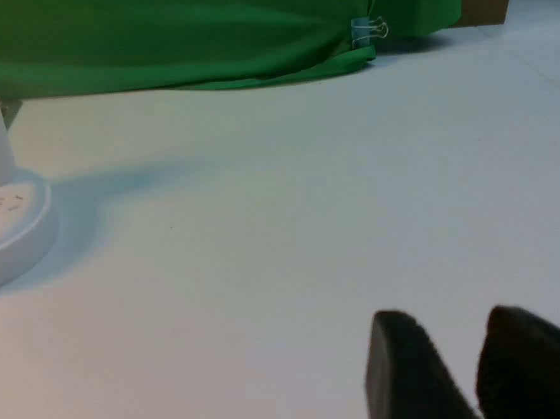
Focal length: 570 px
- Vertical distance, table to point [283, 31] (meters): 0.051
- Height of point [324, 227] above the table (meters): 0.000
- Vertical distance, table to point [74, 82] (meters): 0.019
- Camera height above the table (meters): 0.247
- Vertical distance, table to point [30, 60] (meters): 0.047
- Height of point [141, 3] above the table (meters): 0.096
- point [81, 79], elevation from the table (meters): 0.021
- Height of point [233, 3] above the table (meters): 0.088
